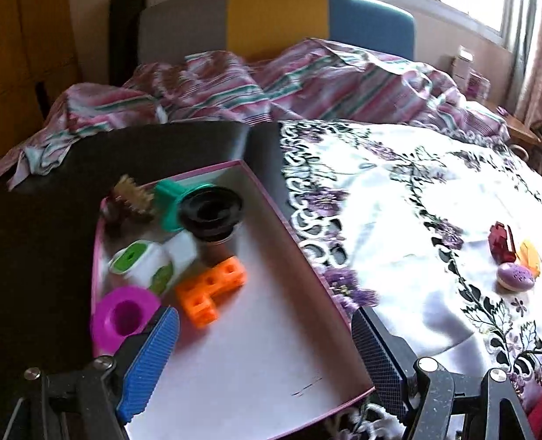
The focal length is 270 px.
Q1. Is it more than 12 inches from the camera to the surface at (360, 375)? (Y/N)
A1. N

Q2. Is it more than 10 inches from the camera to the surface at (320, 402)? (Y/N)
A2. N

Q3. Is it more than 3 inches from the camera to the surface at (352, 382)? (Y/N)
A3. Y

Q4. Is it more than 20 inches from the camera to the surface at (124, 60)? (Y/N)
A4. Y

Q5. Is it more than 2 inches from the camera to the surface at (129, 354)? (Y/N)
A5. Y

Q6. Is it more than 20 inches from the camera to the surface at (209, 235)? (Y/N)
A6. N

